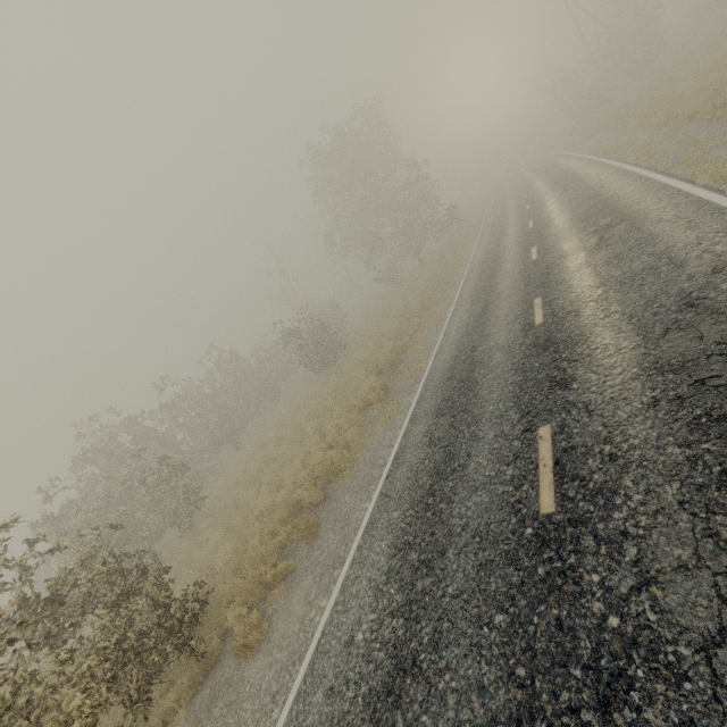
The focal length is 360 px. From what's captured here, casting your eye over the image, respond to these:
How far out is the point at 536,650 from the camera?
3.13 m

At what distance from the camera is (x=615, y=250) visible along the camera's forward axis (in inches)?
327

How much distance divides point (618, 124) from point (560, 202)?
10.4m

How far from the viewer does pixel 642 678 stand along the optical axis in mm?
2551

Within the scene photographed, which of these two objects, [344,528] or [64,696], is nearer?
[64,696]

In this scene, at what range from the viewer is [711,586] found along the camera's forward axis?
8.80 feet

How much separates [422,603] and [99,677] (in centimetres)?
506

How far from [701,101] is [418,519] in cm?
1702

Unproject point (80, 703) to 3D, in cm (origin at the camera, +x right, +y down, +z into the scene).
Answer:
(-334, 401, 429)

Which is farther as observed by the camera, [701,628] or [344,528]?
[344,528]

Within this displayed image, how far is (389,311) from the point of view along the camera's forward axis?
83.4ft

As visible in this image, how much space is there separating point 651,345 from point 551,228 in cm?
1000

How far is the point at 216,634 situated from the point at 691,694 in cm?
829

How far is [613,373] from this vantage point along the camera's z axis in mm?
5160

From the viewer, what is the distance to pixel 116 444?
1897 cm

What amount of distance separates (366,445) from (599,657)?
7653mm

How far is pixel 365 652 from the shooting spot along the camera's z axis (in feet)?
14.6

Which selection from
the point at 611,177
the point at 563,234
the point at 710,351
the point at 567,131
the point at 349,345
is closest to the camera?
the point at 710,351

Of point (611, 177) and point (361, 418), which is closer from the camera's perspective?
point (361, 418)

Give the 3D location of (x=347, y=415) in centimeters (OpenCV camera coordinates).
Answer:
(-57, 180, 1268)

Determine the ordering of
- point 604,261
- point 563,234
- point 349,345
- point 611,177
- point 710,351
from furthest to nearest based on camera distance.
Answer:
point 349,345 → point 611,177 → point 563,234 → point 604,261 → point 710,351

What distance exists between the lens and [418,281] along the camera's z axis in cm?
2719

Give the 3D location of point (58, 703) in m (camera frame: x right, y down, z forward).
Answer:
(-3.70, 4.12, 4.41)
